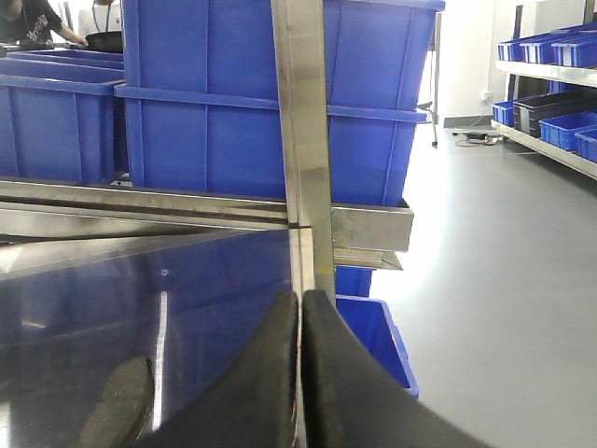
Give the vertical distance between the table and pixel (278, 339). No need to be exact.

7 inches.

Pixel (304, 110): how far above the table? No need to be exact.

6 inches.

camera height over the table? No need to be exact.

10 inches.

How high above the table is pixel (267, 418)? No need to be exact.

8 inches.

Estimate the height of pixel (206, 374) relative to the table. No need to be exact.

0 inches.

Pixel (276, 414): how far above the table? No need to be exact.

8 inches.

